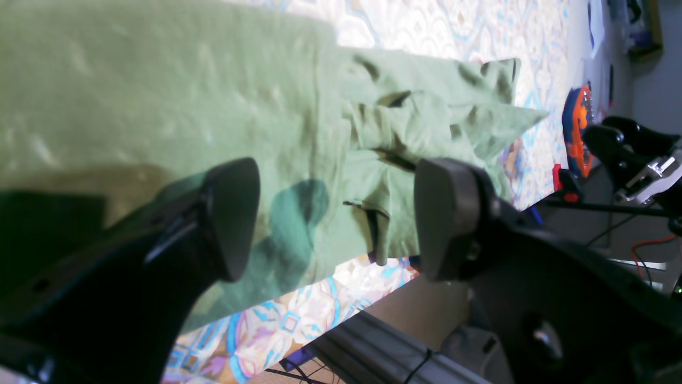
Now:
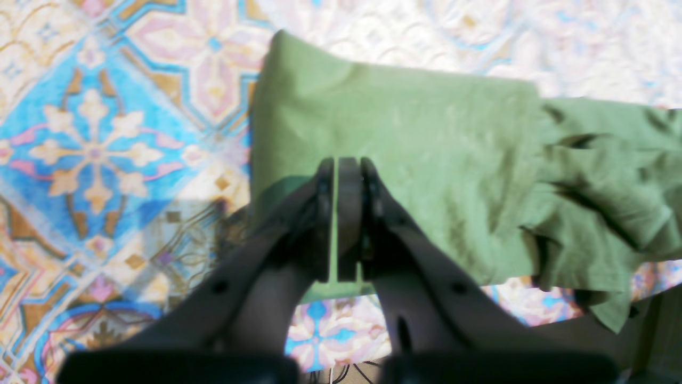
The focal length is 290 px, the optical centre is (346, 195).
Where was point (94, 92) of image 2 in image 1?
out of view
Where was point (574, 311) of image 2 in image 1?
[411, 273]
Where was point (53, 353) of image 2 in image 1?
out of view
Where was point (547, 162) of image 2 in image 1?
[362, 125]
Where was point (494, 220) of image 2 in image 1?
[307, 204]
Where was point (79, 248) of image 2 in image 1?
out of view
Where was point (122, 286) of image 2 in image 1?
out of view
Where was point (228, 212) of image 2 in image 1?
out of view
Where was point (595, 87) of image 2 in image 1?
[409, 40]
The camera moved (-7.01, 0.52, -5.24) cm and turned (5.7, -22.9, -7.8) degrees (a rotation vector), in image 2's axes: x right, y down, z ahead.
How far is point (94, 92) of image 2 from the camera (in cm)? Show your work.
In image 1: out of view, so can't triangulate
Depth by eye ≈ 15.5 cm
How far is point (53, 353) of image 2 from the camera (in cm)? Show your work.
In image 1: out of view, so can't triangulate
Depth by eye ≈ 15.9 cm
